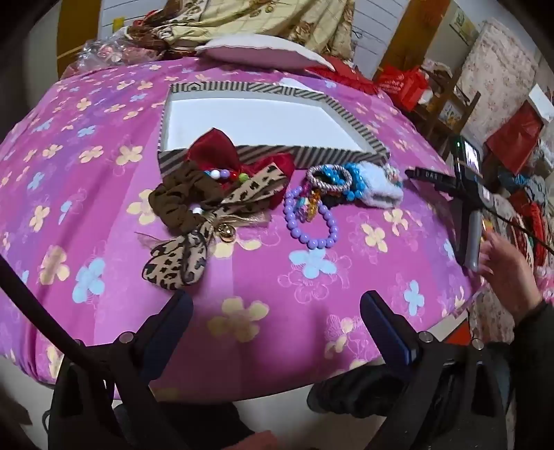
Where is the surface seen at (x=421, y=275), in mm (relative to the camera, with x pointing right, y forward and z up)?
(179, 216, -53)

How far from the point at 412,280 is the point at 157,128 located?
391 millimetres

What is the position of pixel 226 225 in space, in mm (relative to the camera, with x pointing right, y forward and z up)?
(-43, 176, 6)

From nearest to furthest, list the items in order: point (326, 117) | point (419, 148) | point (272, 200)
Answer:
point (272, 200), point (326, 117), point (419, 148)

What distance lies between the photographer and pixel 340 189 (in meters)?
0.21

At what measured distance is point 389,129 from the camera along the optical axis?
0.50 m

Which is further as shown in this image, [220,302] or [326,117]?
[326,117]

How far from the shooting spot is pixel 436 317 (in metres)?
0.19

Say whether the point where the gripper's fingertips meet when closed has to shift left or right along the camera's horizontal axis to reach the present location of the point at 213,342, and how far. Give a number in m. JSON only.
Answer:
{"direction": "left", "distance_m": 0.045}

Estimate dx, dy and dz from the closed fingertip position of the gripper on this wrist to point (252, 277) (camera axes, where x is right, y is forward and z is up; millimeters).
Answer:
(-19, 36, -1)

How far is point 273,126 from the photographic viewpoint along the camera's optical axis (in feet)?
1.00

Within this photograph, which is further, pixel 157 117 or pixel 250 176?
pixel 157 117

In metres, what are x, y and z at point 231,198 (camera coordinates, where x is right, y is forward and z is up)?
(-0.038, 0.173, 0.028)

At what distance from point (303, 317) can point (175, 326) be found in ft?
0.34

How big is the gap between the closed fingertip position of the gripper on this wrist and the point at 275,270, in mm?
45

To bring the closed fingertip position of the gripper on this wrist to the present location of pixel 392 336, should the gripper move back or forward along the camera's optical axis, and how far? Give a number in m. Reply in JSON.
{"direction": "back", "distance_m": 0.058}

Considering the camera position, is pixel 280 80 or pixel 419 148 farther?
pixel 419 148

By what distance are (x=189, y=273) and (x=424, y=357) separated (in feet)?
0.44

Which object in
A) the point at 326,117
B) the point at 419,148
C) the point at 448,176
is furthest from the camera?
the point at 419,148

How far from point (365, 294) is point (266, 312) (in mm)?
79

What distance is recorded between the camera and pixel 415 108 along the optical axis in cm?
93.0

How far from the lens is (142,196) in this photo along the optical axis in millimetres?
179

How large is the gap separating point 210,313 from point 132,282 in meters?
0.07

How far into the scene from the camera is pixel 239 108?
12.49 inches

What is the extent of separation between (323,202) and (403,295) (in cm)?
13.6

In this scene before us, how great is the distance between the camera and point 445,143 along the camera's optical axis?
1.05 m

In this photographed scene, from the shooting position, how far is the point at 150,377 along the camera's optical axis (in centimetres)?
5.8
